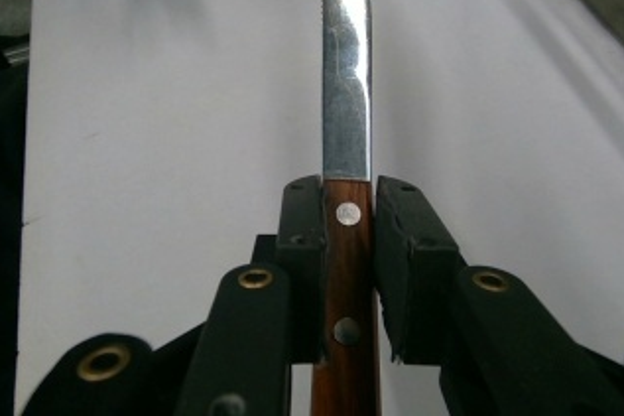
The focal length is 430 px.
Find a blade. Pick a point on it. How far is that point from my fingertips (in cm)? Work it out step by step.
Where the fingertips would meet: pixel (338, 204), depth ≈ 11.2 cm
Blade: pixel (347, 18), depth ≈ 10.7 cm
Ahead = object depth - fingertip depth = 10.7 - 11.2 = -0.5 cm
Right of the fingertips ≈ 0.2 cm
Down from the fingertips ≈ -4.7 cm
Distance = √(ahead² + right² + down²) = √((-0.5)² + 0.2² + (-4.7)²) = 4.7 cm
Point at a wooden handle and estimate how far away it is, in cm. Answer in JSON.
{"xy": [343, 387], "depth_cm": 7.6}
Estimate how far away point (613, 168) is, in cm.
15.4
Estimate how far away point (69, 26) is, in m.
0.229
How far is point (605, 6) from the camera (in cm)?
17.9
